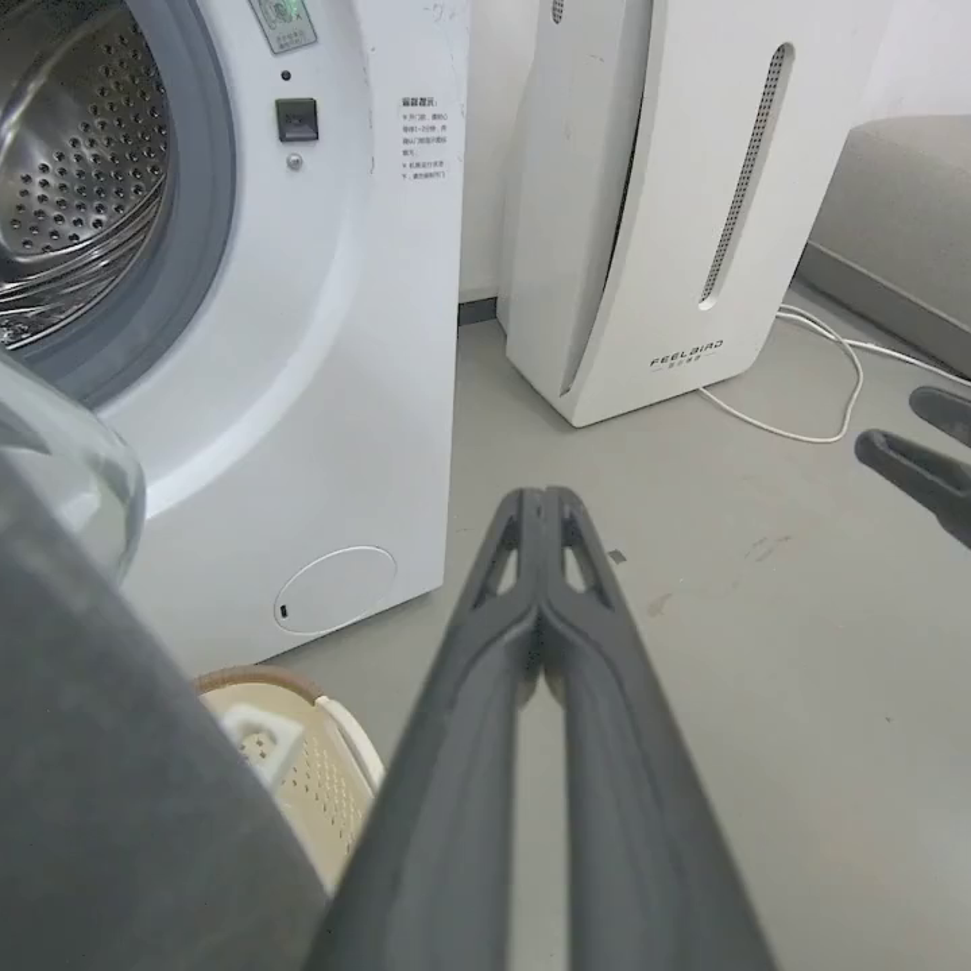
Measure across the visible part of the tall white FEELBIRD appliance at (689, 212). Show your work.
Real size ≈ 41.8 cm
Edge pixels: (508, 198), (811, 222)
Size in the image = sqrt((811 - 508)^2 + (222 - 198)^2) = 304 px
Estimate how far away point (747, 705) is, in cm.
66.5
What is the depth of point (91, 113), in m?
0.59
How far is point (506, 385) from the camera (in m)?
1.03
